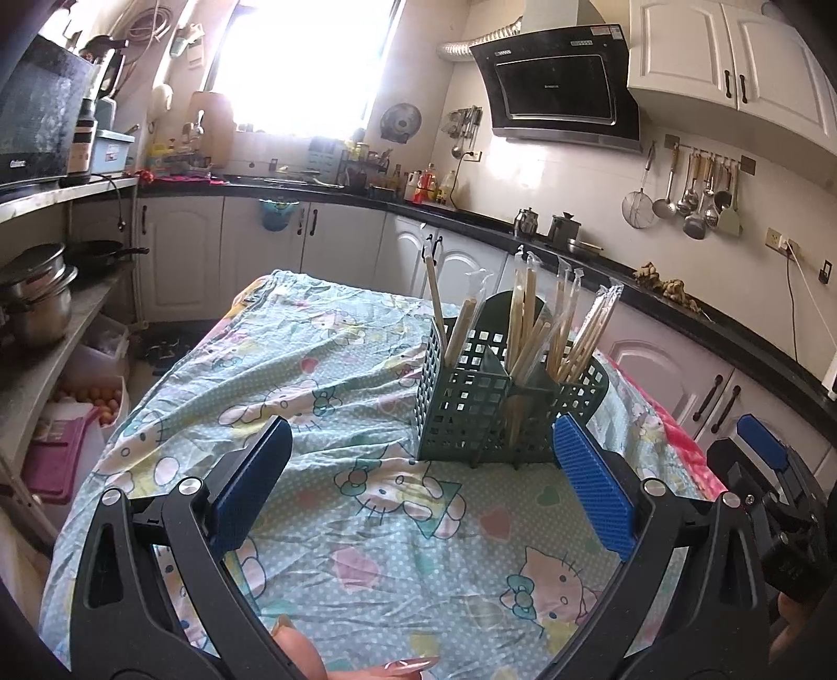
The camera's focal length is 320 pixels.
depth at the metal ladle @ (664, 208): 950 mm.
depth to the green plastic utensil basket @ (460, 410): 271 mm.
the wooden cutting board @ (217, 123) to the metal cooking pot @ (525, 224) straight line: 1744 mm.
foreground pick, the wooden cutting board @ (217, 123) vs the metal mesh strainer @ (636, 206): The metal mesh strainer.
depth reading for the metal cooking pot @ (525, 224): 1297 mm.
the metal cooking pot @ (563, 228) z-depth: 1239 mm.
